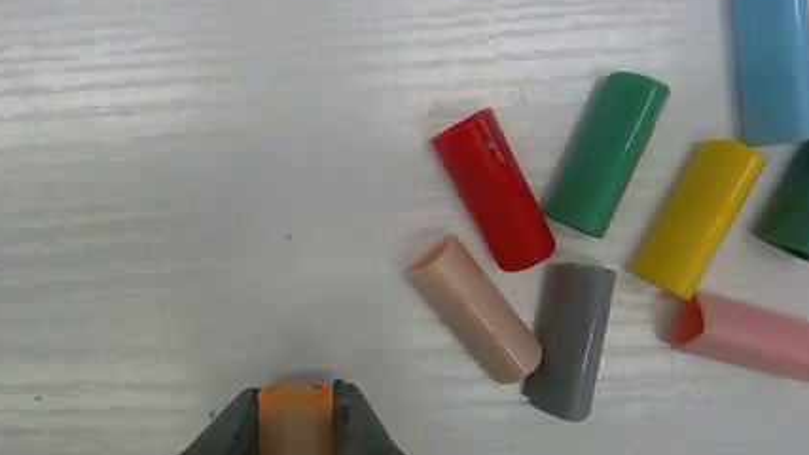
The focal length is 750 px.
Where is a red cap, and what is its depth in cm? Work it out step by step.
Pixel: (476, 152)
Opposite edges: (461, 124), (532, 267)
Size in the image = √((532 − 461)² + (267 − 124)²) = 160 px
Actual size ≈ 3.1 cm
Depth = focal length × actual size ÷ size in the image = 750 × 3.1 ÷ 160 = 14.5 cm
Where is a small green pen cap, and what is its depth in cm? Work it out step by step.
Pixel: (622, 112)
Opposite edges: (573, 226), (639, 75)
Size in the image = √((639 − 573)² + (226 − 75)²) = 165 px
Actual size ≈ 3.0 cm
Depth = focal length × actual size ÷ size in the image = 750 × 3.0 ÷ 165 = 13.6 cm
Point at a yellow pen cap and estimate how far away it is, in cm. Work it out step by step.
Pixel: (724, 169)
Opposite edges: (659, 285), (738, 143)
Size in the image = √((738 − 659)² + (285 − 143)²) = 162 px
Actual size ≈ 3.0 cm
Depth = focal length × actual size ÷ size in the image = 750 × 3.0 ÷ 162 = 13.9 cm
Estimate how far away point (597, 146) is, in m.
0.143
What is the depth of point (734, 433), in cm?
16.2
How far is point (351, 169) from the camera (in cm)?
14.8
